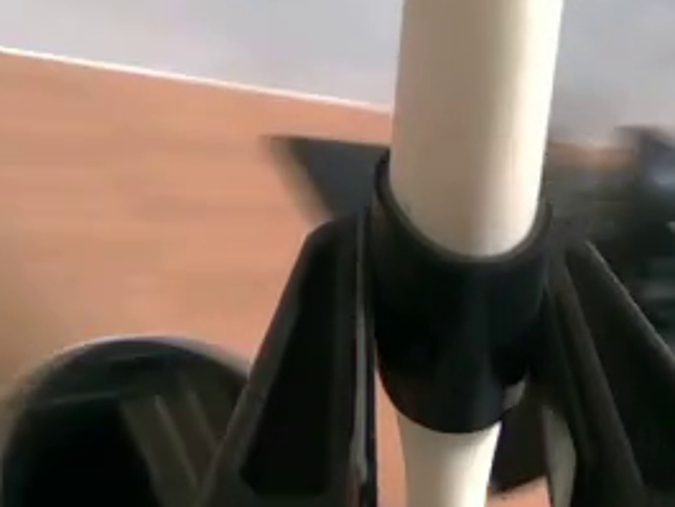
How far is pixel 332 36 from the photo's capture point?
87.6 centimetres

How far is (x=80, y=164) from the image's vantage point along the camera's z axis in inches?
26.35

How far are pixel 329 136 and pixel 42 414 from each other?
645 millimetres

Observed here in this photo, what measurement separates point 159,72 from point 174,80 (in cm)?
1.6

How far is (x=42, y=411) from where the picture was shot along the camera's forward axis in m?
0.28

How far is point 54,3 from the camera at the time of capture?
0.73 meters

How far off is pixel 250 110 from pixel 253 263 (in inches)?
8.55

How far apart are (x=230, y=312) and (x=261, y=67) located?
33.6 cm

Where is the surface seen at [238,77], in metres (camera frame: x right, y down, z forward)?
(-0.102, -0.183, 0.883)

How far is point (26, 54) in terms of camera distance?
2.394ft

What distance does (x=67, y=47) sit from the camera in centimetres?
75.6

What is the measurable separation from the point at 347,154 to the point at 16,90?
33.4 cm

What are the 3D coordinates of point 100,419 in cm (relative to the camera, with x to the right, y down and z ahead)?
(-8.2, 5.8, 29.3)

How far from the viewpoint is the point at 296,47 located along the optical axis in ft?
2.87

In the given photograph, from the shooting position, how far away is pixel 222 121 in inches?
32.28

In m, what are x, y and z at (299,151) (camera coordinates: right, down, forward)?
(-0.037, -0.103, 0.850)

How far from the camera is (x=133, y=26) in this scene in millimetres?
787
